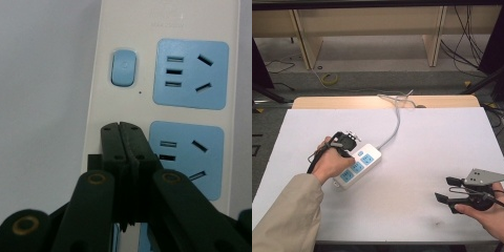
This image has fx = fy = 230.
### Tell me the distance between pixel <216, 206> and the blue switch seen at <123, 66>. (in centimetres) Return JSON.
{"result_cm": 8.1}

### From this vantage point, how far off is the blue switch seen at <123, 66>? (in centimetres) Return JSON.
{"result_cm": 11.8}

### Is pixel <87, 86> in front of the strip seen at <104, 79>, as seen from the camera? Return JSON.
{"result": false}

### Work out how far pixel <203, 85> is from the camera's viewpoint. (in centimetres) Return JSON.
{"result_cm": 11.7}

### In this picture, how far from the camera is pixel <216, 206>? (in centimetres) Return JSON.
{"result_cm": 11.2}

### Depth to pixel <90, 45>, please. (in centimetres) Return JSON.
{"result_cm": 15.2}

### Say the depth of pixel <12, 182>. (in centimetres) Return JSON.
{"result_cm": 14.0}

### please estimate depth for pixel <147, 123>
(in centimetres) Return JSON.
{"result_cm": 11.5}

